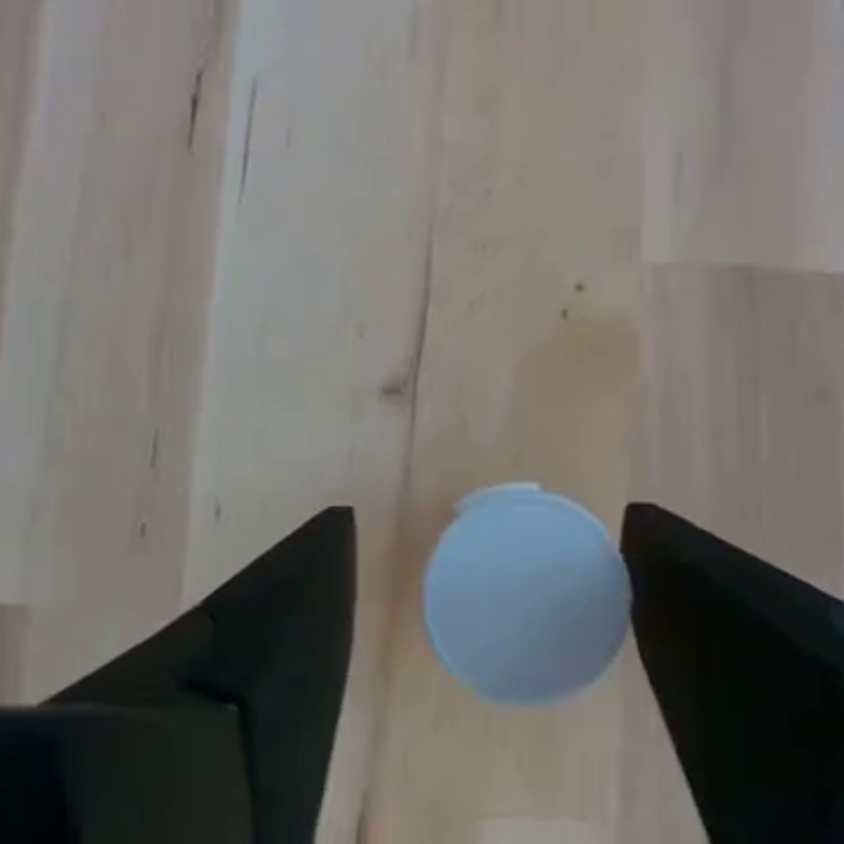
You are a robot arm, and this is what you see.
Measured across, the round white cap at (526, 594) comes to 0.025 metres.
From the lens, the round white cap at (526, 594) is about 0.092 metres away.
